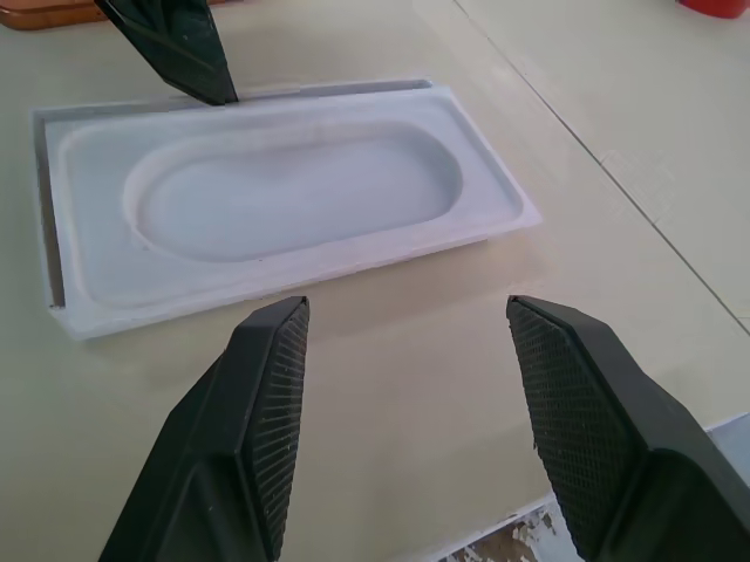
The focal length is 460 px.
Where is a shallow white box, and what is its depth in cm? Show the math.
Pixel: (178, 211)
Edge pixels: (42, 226), (518, 186)
Apparent span = sqrt((518 - 42)^2 + (226 - 186)^2) = 478 px
True span: about 20.4 cm
Depth = focal length * true span / apparent span = 460 * 20.4 / 478 = 19.6 cm
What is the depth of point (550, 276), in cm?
21.9
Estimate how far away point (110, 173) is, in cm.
18.5
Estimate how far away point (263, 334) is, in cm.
7.4
